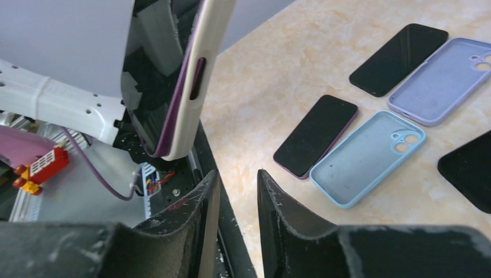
The remaining forward travel before the fingers are even with the light blue case at pixel (347, 174) is 108 mm.
The remaining forward travel before the fingers are even with the lilac case at pixel (447, 77) is 215 mm.
The remaining forward travel before the fingers are even with the dark phone at pixel (464, 166) is 83 mm.
